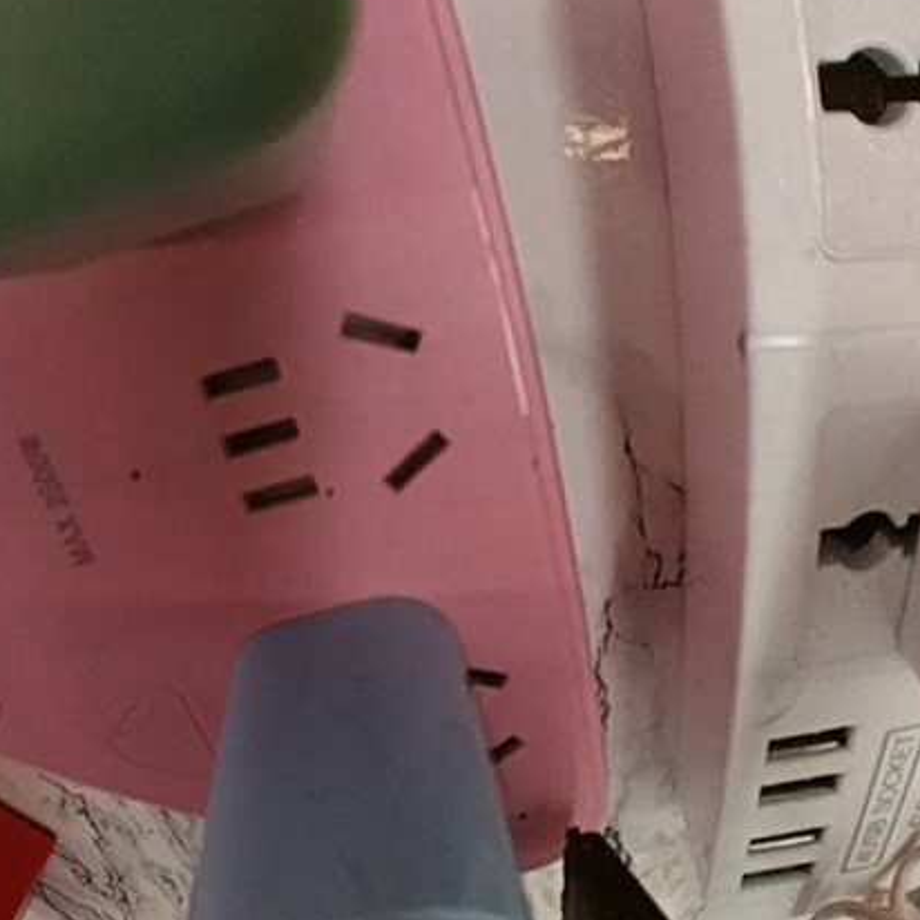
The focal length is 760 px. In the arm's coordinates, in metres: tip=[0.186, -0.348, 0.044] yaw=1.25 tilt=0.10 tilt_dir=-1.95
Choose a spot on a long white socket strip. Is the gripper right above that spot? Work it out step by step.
Long white socket strip: at (887, 97)
Where the gripper would land: (431, 821)
Gap right in the image ≈ 0.046 m
Gap up in the image ≈ 0.095 m
Image right, in the arm's axes = (cos(yaw), sin(yaw)) = (cos(1.25), sin(1.25)) = (0.315, 0.949)
Image up, in the arm's axes = (-sin(yaw), cos(yaw)) = (-0.949, 0.315)
Move = gap right × image right + gap up × image up = 0.046 × (0.315, 0.949) + 0.095 × (-0.949, 0.315) = (-0.076, 0.074) m
Goal = tip + move = (0.186, -0.348) + (-0.076, 0.074) = (0.110, -0.274) m
Distance to move = √((-0.076)² + 0.074²) = 0.106 m
Lined up (within 0.02 m)? 0.106 ≥ 0.02, so no
